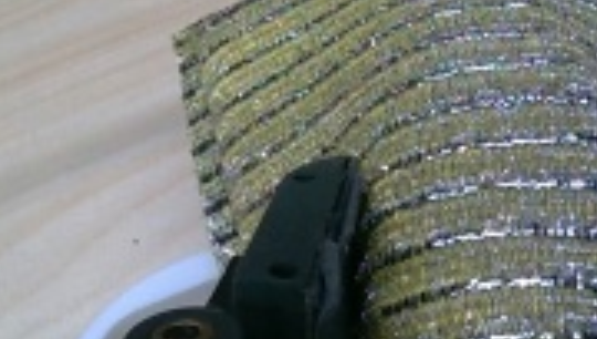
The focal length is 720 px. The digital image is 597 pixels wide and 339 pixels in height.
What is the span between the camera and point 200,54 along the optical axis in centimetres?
14.7

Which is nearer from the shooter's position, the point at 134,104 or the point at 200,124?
the point at 200,124

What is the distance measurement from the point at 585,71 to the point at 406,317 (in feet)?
0.155

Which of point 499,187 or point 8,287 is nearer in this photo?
point 499,187

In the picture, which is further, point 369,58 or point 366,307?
point 369,58

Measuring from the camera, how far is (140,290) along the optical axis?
0.126 meters

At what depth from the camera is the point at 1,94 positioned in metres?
0.212

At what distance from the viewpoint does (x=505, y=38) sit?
0.109m

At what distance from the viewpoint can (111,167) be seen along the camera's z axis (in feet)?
0.627

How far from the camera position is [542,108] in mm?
97

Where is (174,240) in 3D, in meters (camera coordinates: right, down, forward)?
(-0.028, 0.017, 0.176)

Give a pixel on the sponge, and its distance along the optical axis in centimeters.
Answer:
(502,197), 9.0 centimeters

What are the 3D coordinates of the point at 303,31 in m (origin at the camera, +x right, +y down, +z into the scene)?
(0.001, -0.025, 0.134)

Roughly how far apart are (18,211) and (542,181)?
0.143 meters

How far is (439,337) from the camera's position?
0.085 meters

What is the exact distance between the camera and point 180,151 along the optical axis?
7.40 inches

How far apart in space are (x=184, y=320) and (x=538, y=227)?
0.044 meters
